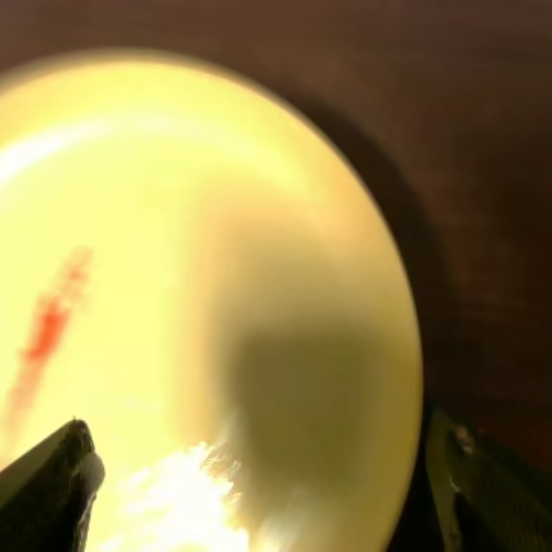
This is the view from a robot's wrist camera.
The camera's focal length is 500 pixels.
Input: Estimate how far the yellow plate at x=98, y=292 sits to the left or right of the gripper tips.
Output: 0.047 m to the left, roughly.
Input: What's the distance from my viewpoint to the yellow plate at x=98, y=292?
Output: It's roughly 0.157 m from the lens.
